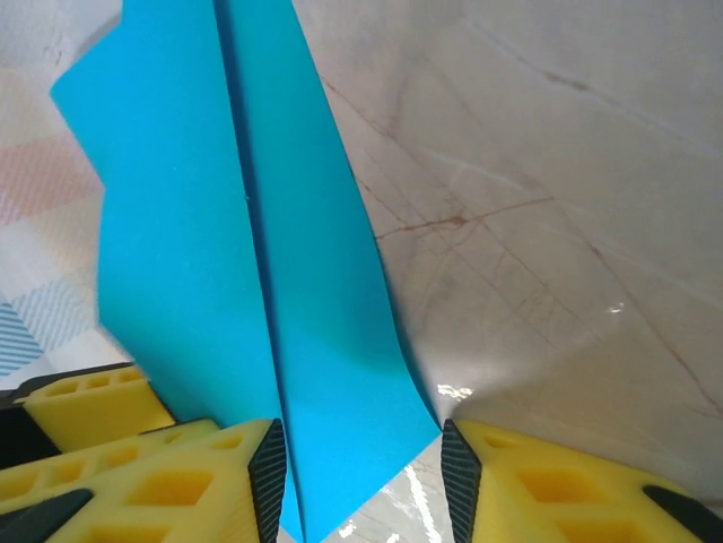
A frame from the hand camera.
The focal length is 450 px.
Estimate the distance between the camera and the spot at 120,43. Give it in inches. 3.7 inches
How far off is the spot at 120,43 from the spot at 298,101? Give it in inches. 1.9 inches
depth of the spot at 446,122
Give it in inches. 2.3 inches
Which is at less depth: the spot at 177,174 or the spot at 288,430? The spot at 177,174
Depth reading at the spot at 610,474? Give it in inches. 2.6 inches
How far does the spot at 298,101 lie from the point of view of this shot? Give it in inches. 2.9 inches
